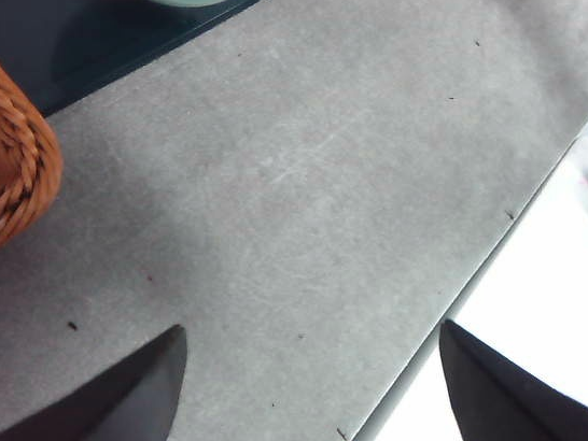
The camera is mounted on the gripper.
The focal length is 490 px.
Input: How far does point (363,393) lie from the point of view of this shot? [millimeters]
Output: Approx. 297 mm.
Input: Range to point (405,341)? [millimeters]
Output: Approx. 318 mm.
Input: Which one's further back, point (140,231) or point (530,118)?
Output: Point (530,118).
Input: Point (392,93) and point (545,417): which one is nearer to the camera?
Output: Point (545,417).
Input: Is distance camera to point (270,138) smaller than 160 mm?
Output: No.
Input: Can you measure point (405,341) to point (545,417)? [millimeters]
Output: Approx. 249 mm.
